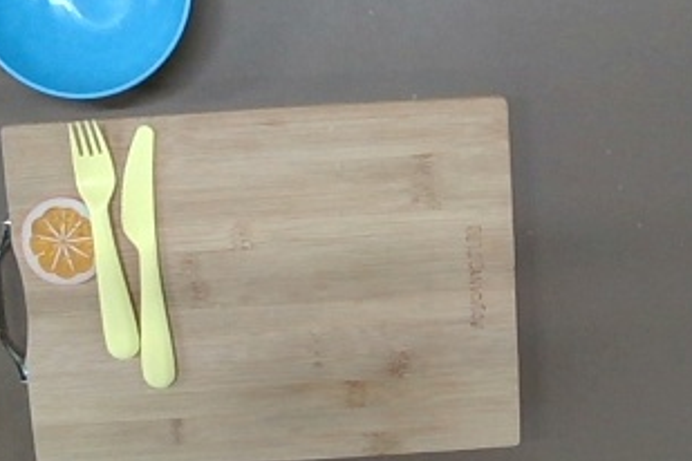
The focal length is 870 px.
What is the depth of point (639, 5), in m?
0.569
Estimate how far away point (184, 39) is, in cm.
56.8
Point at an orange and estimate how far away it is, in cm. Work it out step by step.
Location: (57, 245)
Edge pixels: (58, 198), (58, 283)
Apparent span = 283 - 198 = 85 px
Real span ~ 5.6 cm
Depth = focal length * real span / apparent span = 870 * 5.6 / 85 = 57.3 cm
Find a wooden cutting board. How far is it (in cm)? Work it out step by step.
Location: (334, 236)
Edge pixels: (24, 299), (514, 270)
Apparent span = sqrt((514 - 24)**2 + (299 - 270)**2) = 491 px
Real span ~ 32.5 cm
Depth = focal length * real span / apparent span = 870 * 32.5 / 491 = 57.6 cm
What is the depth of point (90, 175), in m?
0.561
